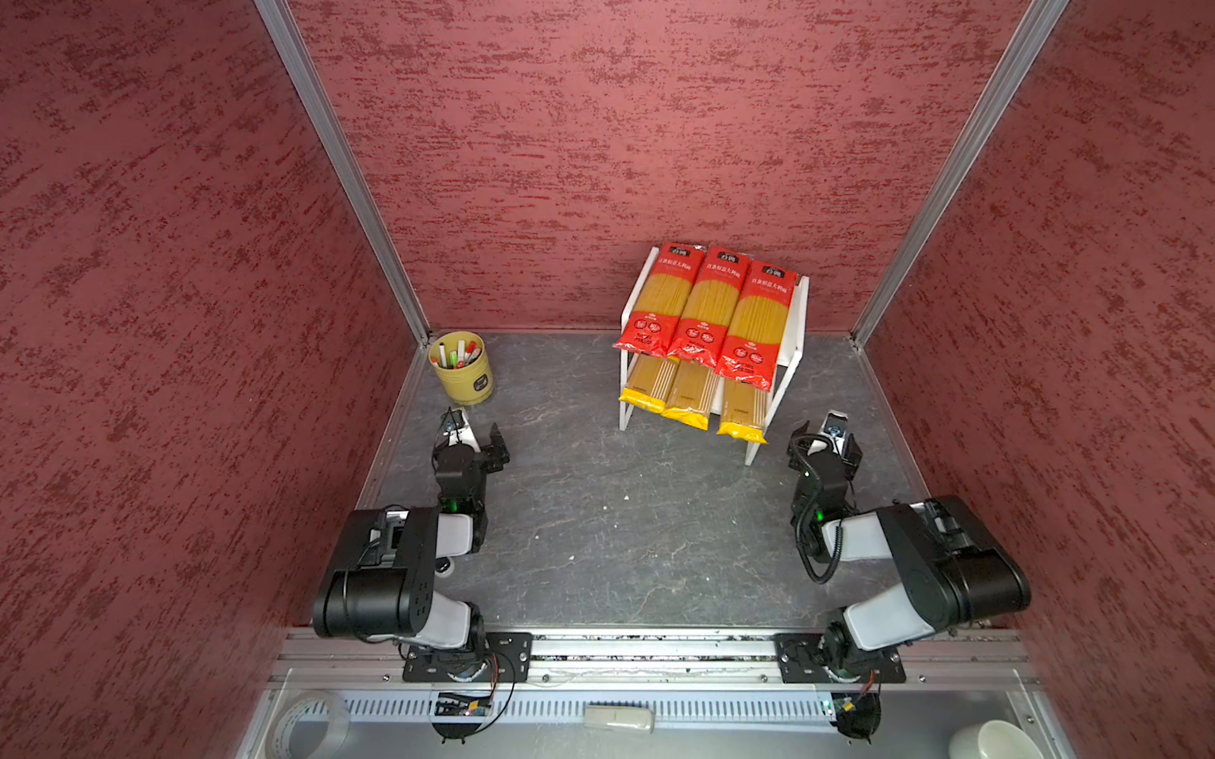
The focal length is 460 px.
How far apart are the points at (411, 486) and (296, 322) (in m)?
0.379
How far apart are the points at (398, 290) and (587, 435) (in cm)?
58.9
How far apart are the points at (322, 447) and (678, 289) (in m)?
0.724
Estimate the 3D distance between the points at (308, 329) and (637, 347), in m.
0.591
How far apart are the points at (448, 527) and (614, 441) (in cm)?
44.8
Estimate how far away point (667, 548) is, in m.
0.874
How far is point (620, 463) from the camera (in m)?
0.989
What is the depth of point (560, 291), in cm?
115.9
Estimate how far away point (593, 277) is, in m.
1.121
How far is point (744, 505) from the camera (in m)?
0.935
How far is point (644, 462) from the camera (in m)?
0.991
